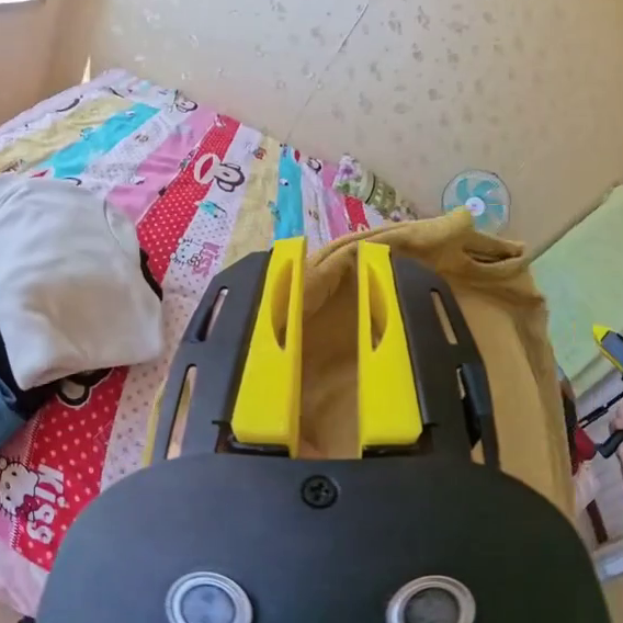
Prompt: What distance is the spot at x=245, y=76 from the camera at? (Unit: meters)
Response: 1.20 meters

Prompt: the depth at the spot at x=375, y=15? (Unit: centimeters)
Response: 97 centimeters

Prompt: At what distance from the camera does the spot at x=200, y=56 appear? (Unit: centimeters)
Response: 111 centimeters

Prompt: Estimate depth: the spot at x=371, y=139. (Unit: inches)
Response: 58 inches

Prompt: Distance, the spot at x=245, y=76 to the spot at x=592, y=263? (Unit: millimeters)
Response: 2636 millimeters

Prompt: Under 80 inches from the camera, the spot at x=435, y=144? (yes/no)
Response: Yes

